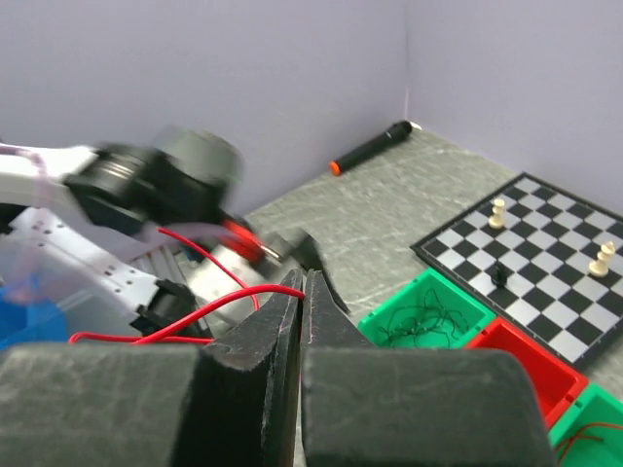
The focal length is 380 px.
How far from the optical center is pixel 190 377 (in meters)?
0.03

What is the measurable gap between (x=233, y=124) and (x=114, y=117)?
22.4 centimetres

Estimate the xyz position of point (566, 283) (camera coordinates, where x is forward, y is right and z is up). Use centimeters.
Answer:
(58.9, 38.4, -8.1)

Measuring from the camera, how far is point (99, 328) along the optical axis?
73.3cm

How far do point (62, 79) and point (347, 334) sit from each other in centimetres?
71.7

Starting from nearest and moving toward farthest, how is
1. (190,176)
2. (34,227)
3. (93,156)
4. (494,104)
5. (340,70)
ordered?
(190,176)
(93,156)
(34,227)
(494,104)
(340,70)

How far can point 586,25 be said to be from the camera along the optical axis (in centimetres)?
58.5

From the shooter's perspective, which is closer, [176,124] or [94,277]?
[94,277]

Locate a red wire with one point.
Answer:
(226,299)

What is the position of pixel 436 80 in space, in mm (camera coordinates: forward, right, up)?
(906, 280, 360)

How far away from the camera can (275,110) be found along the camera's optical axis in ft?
2.75

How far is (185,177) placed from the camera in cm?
30.0

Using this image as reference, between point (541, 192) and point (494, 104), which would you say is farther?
point (494, 104)

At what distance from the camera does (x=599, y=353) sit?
1.665 feet

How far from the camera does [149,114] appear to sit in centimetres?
70.2

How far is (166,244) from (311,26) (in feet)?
1.86

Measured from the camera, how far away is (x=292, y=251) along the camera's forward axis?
13.07 inches

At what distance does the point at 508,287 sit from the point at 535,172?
315 mm
